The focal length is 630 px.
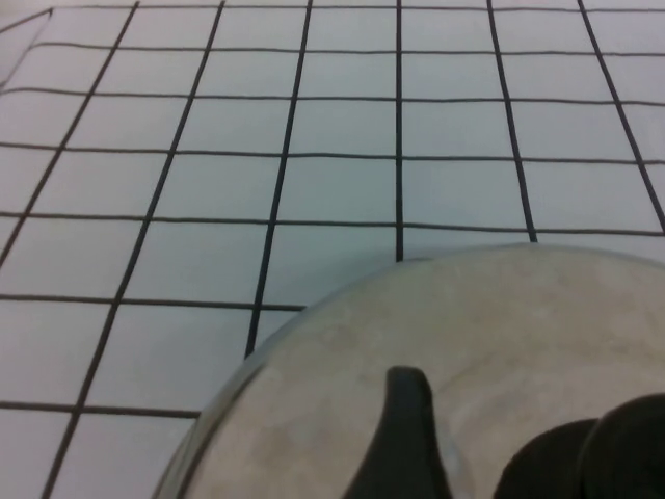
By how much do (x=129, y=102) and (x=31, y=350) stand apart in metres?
0.158

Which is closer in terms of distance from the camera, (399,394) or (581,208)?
(399,394)

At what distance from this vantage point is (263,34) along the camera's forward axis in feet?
1.206

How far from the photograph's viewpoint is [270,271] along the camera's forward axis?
0.239 m

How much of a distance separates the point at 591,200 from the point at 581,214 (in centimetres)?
1.1

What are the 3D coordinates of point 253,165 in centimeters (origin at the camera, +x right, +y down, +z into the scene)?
(-3.4, -4.2, 28.6)

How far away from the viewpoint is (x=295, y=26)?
1.222 feet

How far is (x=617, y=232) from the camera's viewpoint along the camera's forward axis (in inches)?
9.91

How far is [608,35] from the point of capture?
1.189 ft

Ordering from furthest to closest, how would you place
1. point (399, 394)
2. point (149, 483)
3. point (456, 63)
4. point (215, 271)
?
point (456, 63) > point (215, 271) > point (149, 483) > point (399, 394)

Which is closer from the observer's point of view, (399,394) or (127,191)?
(399,394)

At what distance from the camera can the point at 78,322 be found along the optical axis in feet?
0.734

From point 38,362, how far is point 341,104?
0.619 ft

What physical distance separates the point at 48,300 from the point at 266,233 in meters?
0.084

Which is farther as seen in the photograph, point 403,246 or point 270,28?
point 270,28

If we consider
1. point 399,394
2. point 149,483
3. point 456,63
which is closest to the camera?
point 399,394

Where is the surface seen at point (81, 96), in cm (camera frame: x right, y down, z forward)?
(-12.9, -8.5, 33.0)

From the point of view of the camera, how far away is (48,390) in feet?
0.670

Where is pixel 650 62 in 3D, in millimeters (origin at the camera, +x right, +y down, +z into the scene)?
(176, -107, 344)

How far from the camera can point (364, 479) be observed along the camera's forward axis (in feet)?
0.249

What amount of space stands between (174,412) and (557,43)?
294 millimetres

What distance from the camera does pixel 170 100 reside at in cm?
32.7

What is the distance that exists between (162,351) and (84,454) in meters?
0.040
